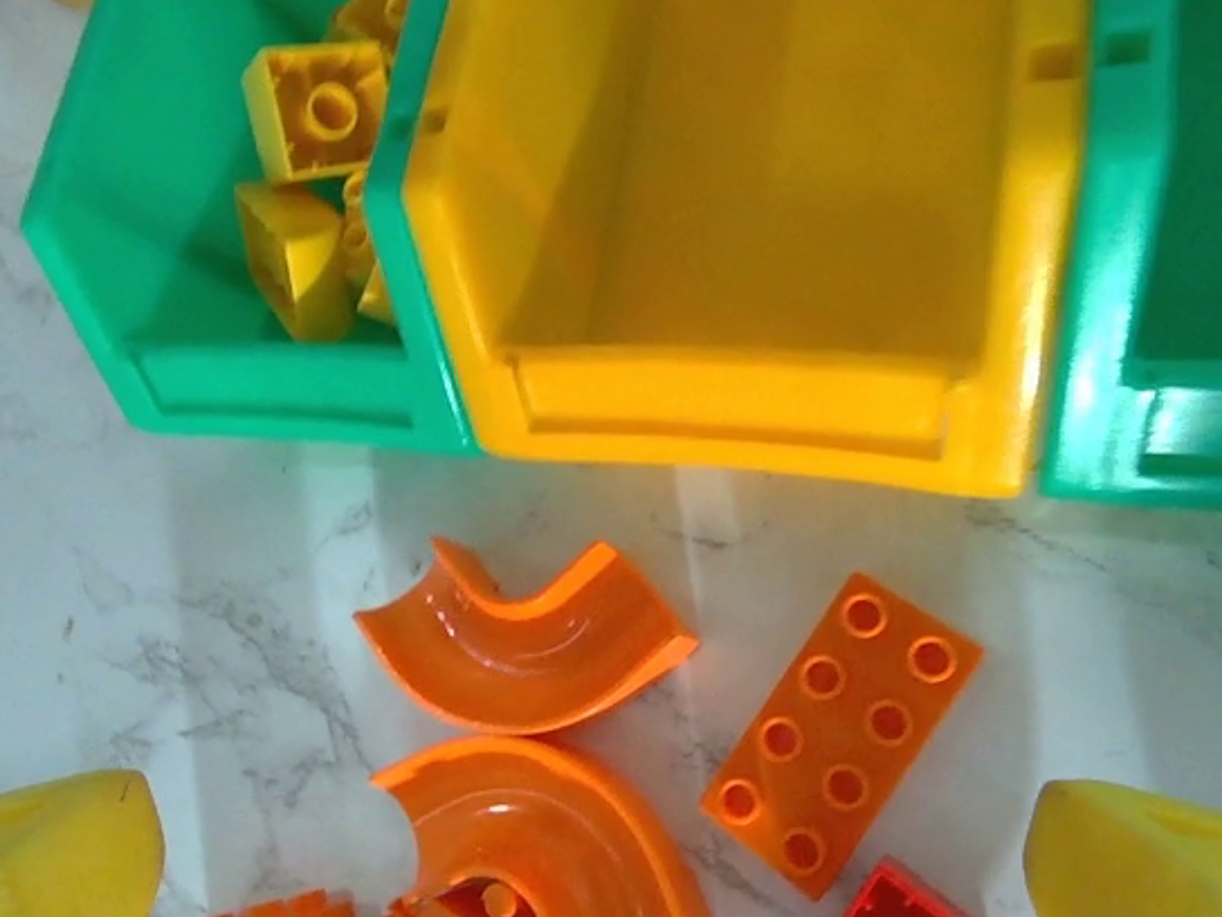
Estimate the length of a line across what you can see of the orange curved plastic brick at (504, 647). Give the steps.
Actual size ≈ 6.0 cm
Edge pixels: (431, 712), (615, 550)
Size in the image = √((615 − 431)² + (712 − 550)²) = 245 px
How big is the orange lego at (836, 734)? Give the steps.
Actual size ≈ 6.2 cm
Edge pixels: (757, 853), (920, 610)
Size in the image = √((920 − 757)² + (853 − 610)²) = 293 px
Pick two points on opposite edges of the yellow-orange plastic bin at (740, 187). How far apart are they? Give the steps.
Actual size ≈ 12.1 cm
Edge pixels: (409, 167), (1067, 217)
Size in the image = √((1067 − 409)² + (217 − 167)²) = 660 px
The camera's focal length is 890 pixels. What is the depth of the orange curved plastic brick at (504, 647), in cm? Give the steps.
Distance = focal length × actual size ÷ size in the image = 890 × 6.0 ÷ 245 = 21.8 cm
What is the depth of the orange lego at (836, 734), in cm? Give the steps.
Distance = focal length × actual size ÷ size in the image = 890 × 6.2 ÷ 293 = 18.8 cm
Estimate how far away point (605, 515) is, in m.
0.232
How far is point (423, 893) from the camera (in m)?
0.206
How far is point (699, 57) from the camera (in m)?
0.251
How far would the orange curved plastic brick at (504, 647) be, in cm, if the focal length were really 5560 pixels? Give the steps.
Distance = focal length × actual size ÷ size in the image = 5560 × 6.0 ÷ 245 = 136.2 cm
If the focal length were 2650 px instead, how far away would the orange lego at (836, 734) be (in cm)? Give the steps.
Distance = focal length × actual size ÷ size in the image = 2650 × 6.2 ÷ 293 = 56.1 cm
